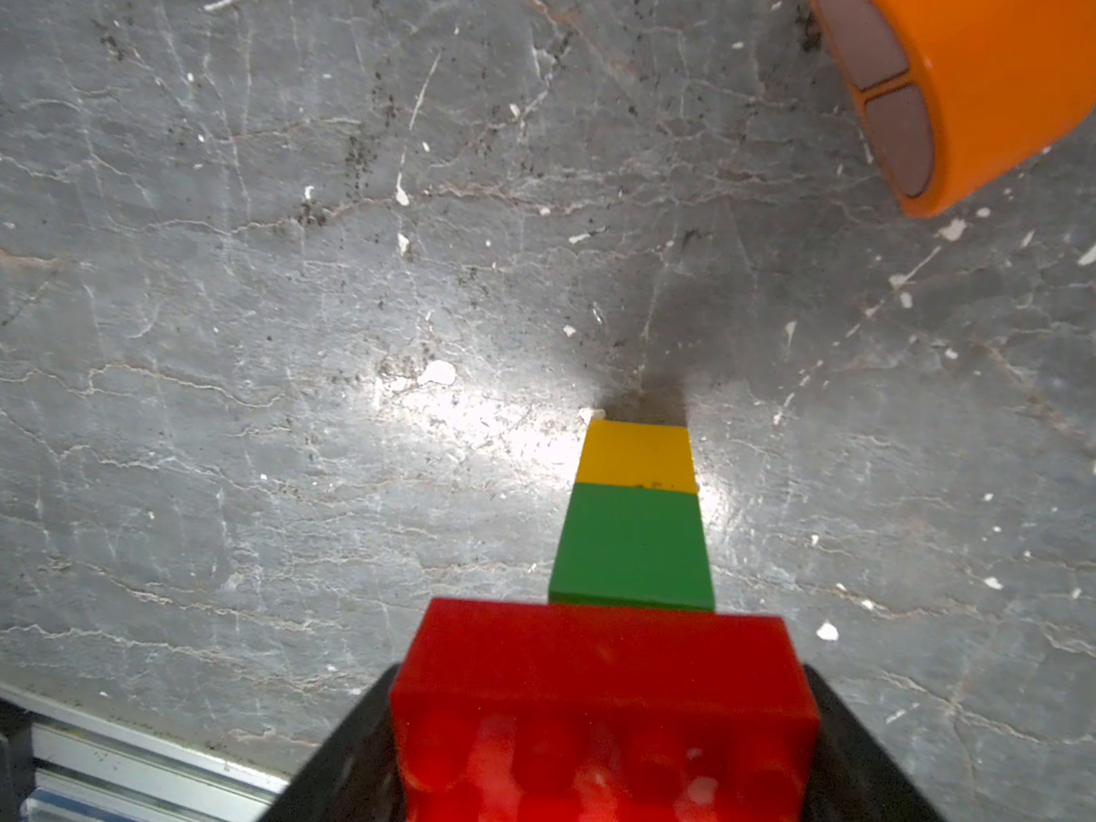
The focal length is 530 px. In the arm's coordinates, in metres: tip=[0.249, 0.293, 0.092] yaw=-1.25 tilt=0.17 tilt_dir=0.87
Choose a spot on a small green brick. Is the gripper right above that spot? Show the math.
Small green brick: at (630, 559)
Spot straight below the gripper: (608, 690)
Offset right in the image: about 0.003 m
Offset up in the image: about 0.012 m
Image right, in the arm's axes = (cos(yaw), sin(yaw)) = (cos(-1.25), sin(-1.25)) = (0.315, -0.949)
Image up, in the arm's axes = (-sin(yaw), cos(yaw)) = (0.949, 0.315)
Move = offset right * image right + offset up * image up = 0.003 * (0.315, -0.949) + 0.012 * (0.949, 0.315) = (0.012, 0.001) m
Goal = tip + move = (0.249, 0.293) + (0.012, 0.001) = (0.261, 0.294) m
Length of the move = sqrt(0.012^2 + 0.001^2) = 0.012 m
Lined up (within 0.02 m)? 0.012 < 0.02, so yes
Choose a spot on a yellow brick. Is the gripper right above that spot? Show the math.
Yellow brick: at (630, 455)
Spot straight below the gripper: (608, 690)
Offset right in the image: about 0.001 m
Offset up in the image: about 0.015 m
Image right, in the arm's axes = (cos(yaw), sin(yaw)) = (cos(-1.25), sin(-1.25)) = (0.315, -0.949)
Image up, in the arm's axes = (-sin(yaw), cos(yaw)) = (0.949, 0.315)
Move = offset right * image right + offset up * image up = 0.001 * (0.315, -0.949) + 0.015 * (0.949, 0.315) = (0.015, 0.004) m
Goal = tip + move = (0.249, 0.293) + (0.015, 0.004) = (0.264, 0.297) m
Length of the move = sqrt(0.015^2 + 0.004^2) = 0.016 m
Lined up (within 0.02 m)? 0.016 < 0.02, so yes
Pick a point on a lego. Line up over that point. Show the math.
Lego: at (594, 729)
Spot straight below the gripper: (608, 690)
Offset right in the image: about 0.000 m
Offset up in the image: about 0.009 m, ignoring height (the point only appears below the landing spot because of the viewpoint)
Image right, in the arm's axes = (cos(yaw), sin(yaw)) = (cos(-1.25), sin(-1.25)) = (0.315, -0.949)
Image up, in the arm's axes = (-sin(yaw), cos(yaw)) = (0.949, 0.315)
Move = offset right * image right + offset up * image up = 0.000 * (0.315, -0.949) + 0.009 * (0.949, 0.315) = (0.009, 0.003) m
Goal = tip + move = (0.249, 0.293) + (0.009, 0.003) = (0.258, 0.296) m
Length of the move = sqrt(0.009^2 + 0.003^2) = 0.009 m
Lined up before the move (within 0.02 m)? 0.009 < 0.02, so yes
